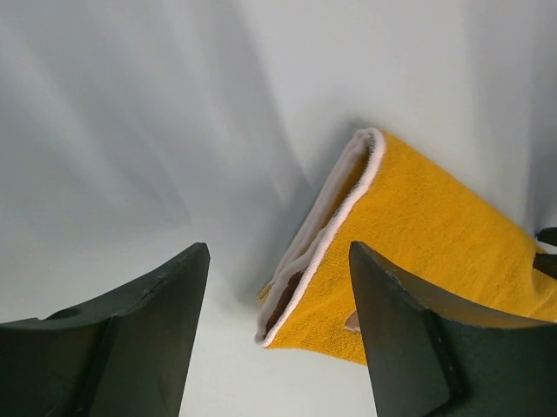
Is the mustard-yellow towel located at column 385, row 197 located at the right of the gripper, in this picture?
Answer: yes
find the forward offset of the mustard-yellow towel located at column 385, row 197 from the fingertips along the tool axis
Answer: 4.4 cm
